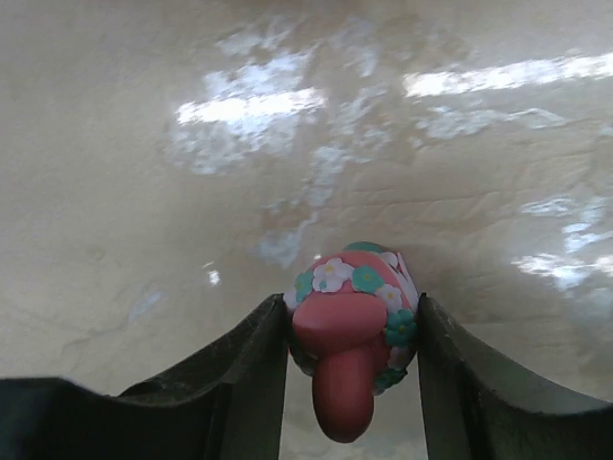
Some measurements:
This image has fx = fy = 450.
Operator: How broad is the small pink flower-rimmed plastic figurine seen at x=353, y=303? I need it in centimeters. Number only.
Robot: 3.6
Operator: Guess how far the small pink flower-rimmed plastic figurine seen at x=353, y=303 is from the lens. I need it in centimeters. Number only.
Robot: 11.9
